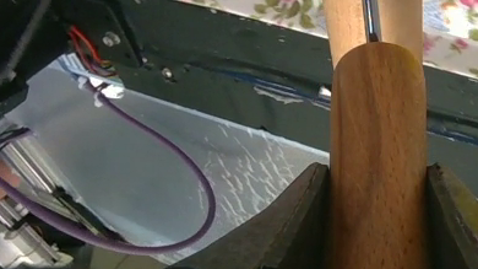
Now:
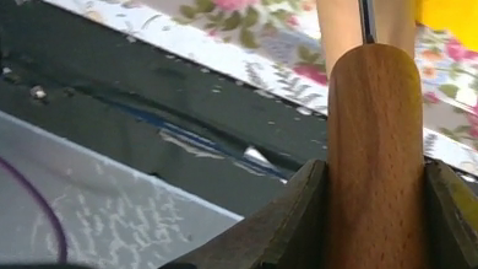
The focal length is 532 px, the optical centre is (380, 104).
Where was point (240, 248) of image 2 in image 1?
on the gripper
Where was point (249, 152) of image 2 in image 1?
[322, 92]
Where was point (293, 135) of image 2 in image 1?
hidden
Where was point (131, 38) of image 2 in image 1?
[213, 10]
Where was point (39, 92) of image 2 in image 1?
[168, 73]
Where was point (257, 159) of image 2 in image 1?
[329, 96]
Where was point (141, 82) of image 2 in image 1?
[230, 47]
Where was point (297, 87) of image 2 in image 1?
hidden
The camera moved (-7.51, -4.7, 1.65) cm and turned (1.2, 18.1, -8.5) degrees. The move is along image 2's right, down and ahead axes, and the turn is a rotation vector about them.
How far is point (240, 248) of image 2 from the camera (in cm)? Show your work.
In image 1: it moves with the camera, so can't triangulate
Depth ≈ 8.4 cm
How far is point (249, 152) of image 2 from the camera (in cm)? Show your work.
In image 1: (322, 92)
Lens distortion: small
Corrected for the turn = (322, 92) rotated by (-1.2, -18.1, 8.5) degrees = (142, 80)
Parallax in x = 142 - 249 = -107 px
Pixels from centre = 142 - 380 = -238 px
Depth = (focal length · move right - pixels from centre · move ahead) / parallax = (532 · (-7.51) - (-238) · 1.65) / (-107) = (-3995.32 - (-392.7)) / (-107) = -3602.62 / (-107) = 33.7 cm
